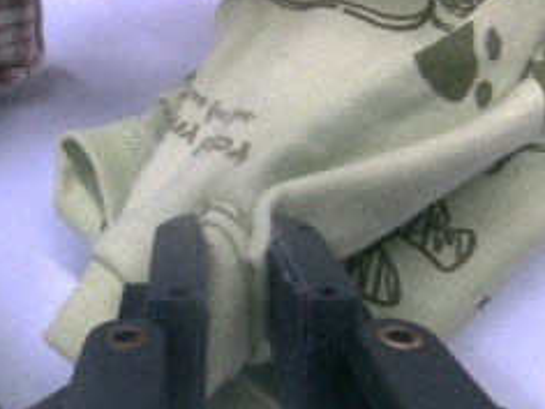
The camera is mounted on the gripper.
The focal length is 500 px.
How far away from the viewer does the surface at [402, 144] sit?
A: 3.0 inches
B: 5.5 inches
B: 5.5 inches

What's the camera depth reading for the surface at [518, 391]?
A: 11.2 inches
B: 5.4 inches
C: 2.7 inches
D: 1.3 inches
B: 5.4 inches

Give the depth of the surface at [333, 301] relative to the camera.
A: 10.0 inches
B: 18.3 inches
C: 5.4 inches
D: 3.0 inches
D: 3.0 inches

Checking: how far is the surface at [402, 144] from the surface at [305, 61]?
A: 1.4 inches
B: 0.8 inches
A: 1.4 inches

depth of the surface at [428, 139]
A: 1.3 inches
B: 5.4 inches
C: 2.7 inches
B: 5.4 inches

